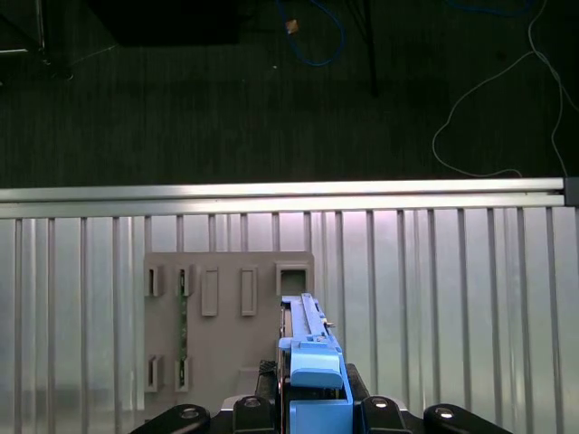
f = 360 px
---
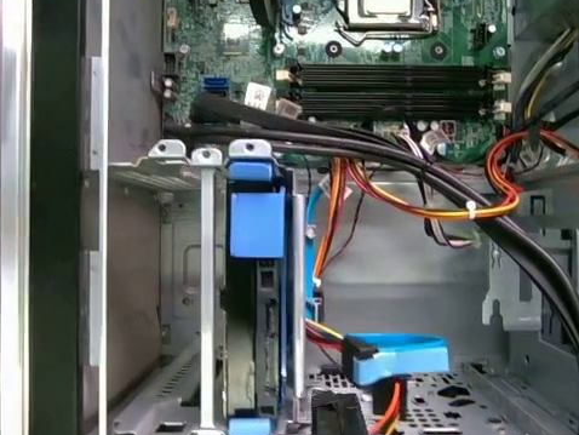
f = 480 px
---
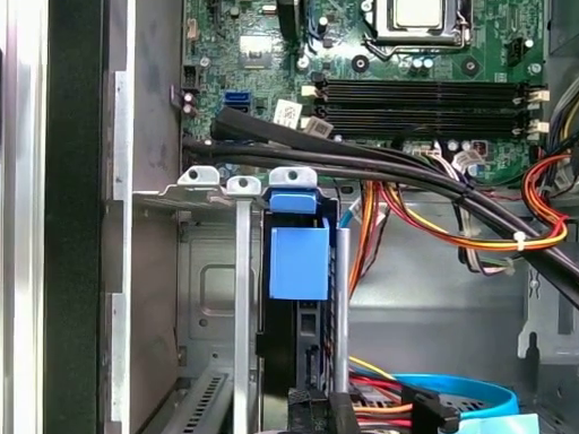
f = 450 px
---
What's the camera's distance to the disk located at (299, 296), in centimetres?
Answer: 16.0cm
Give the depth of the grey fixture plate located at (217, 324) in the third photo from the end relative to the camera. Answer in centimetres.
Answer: 42.9cm
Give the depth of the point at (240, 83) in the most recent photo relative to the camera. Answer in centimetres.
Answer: 30.5cm
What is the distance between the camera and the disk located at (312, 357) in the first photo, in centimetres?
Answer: 11.8cm
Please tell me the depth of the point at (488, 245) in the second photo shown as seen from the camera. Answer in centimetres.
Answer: 29.0cm
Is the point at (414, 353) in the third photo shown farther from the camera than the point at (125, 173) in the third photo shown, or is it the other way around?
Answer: the point at (414, 353) in the third photo shown
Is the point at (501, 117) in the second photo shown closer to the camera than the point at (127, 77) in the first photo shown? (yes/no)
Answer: yes
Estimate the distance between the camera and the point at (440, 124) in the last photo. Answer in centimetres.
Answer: 29.7cm
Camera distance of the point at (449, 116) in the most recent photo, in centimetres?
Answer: 29.7cm
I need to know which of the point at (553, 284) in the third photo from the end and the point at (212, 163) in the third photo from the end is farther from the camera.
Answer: the point at (212, 163) in the third photo from the end
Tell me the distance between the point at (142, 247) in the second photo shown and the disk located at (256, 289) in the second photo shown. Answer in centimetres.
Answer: 13.4cm
